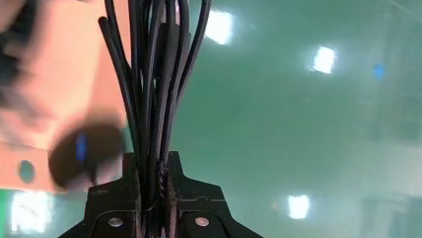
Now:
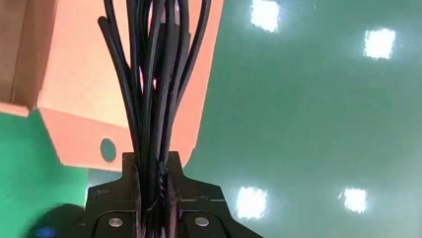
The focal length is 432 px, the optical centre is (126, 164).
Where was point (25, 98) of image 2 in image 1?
out of view
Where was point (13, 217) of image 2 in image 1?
out of view
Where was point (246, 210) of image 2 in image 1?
hidden
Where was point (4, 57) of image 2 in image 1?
out of view
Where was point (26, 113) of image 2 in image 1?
out of view
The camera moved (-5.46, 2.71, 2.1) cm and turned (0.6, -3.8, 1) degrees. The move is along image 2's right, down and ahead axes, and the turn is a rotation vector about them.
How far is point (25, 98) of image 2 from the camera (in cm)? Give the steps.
Same point in image 1: out of view, so can't triangulate
Estimated depth ≈ 38.2 cm
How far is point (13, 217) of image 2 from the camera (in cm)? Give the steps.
Same point in image 1: out of view, so can't triangulate
Estimated depth ≈ 41.3 cm
